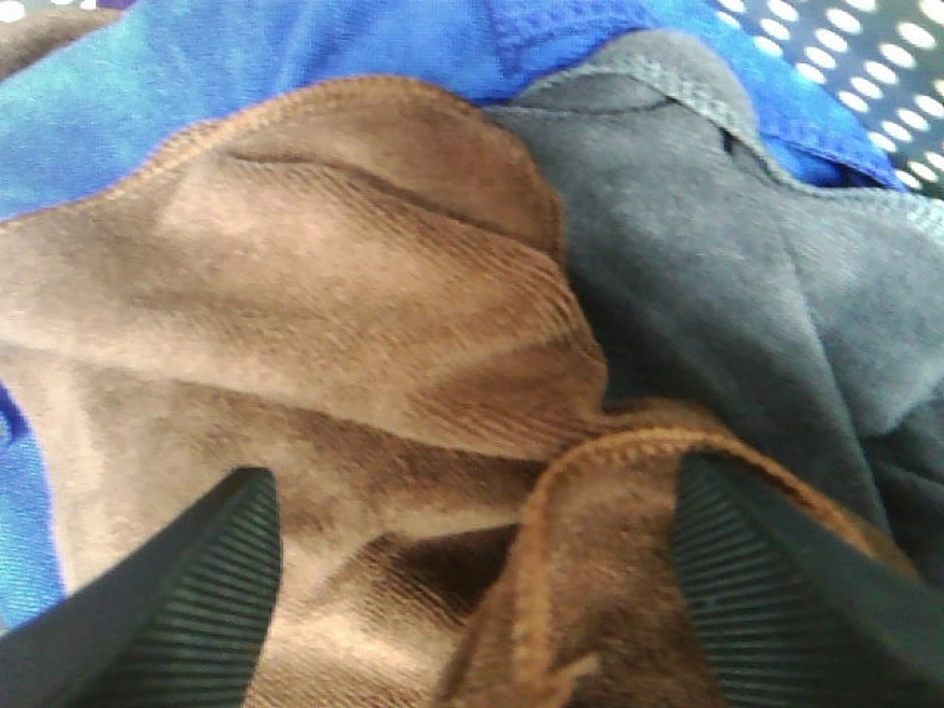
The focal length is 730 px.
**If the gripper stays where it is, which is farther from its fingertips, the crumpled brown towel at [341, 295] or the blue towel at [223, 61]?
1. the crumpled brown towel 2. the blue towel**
2

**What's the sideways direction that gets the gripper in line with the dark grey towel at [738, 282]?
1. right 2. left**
1

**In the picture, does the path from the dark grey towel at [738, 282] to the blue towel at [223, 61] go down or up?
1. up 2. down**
1

